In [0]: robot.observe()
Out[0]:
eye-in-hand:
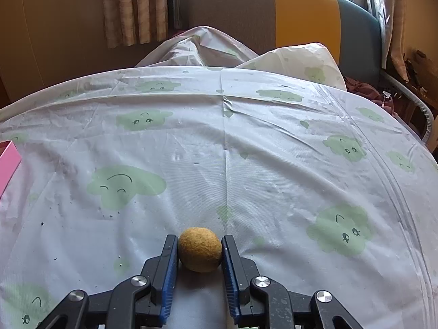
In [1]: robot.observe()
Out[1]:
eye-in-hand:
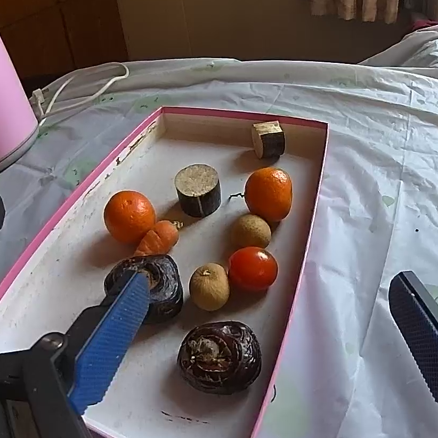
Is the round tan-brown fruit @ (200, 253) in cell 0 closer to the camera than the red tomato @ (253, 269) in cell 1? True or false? True
